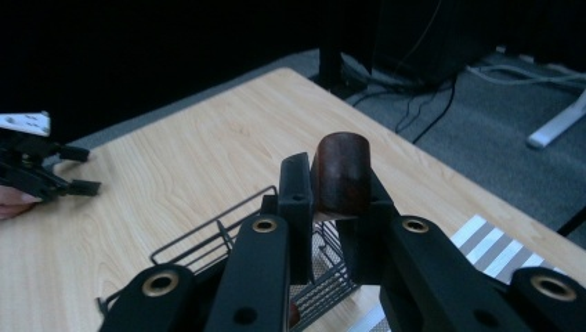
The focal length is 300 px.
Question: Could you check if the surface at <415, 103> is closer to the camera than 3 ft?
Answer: Nope

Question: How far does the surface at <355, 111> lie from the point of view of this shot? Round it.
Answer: Maybe 2 ft.

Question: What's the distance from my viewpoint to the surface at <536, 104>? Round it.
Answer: It's 5 ft away.

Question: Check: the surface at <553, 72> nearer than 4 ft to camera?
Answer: Nope

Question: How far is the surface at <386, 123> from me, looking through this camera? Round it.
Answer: It's about 5 ft away.

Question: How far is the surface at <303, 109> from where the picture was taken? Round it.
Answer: 2 ft or so.

